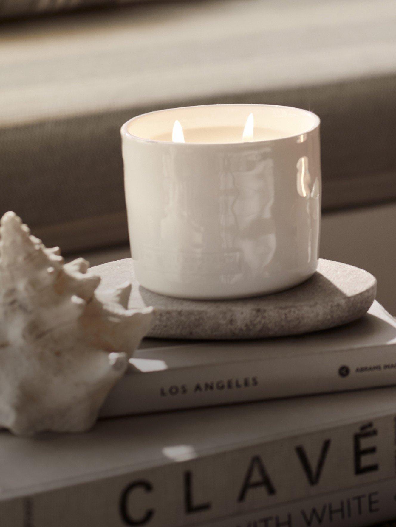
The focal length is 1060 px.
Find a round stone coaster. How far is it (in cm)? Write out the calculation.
Position in the image: (254, 313)
Endpoints: (102, 290), (374, 298)
Apparent size = sqrt((374 - 102)^2 + (298 - 290)^2) = 272 px
Actual size ≈ 14.3 cm
Depth = focal length * actual size / apparent size = 1060 * 14.3 / 272 = 55.7 cm
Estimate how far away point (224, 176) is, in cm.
53.1
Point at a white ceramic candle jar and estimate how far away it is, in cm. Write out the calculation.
Position in the image: (222, 199)
Endpoints: (128, 223), (319, 174)
Apparent size = sqrt((319 - 128)^2 + (223 - 174)^2) = 197 px
Actual size ≈ 10.2 cm
Depth = focal length * actual size / apparent size = 1060 * 10.2 / 197 = 54.9 cm
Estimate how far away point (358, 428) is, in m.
0.519
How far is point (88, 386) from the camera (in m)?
0.500
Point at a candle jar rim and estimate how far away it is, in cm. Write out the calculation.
Position in the image: (223, 144)
Endpoints: (120, 129), (320, 121)
Apparent size = sqrt((320 - 120)^2 + (129 - 121)^2) = 200 px
Actual size ≈ 10.5 cm
Depth = focal length * actual size / apparent size = 1060 * 10.5 / 200 = 55.6 cm
